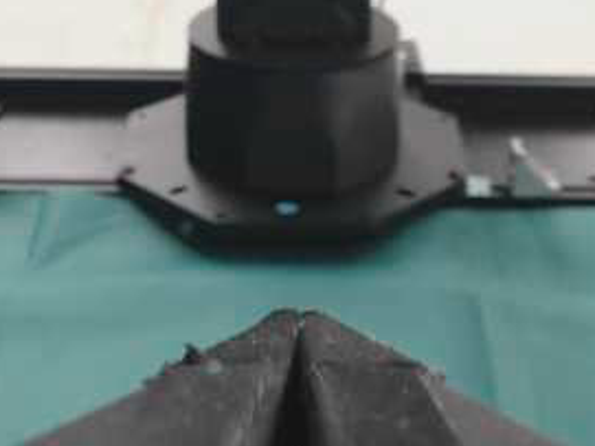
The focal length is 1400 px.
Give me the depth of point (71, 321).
Around 59.9 cm
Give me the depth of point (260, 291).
Around 62.7 cm
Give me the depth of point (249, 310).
Around 61.4 cm
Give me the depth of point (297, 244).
Around 65.1 cm
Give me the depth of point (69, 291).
Around 62.0 cm
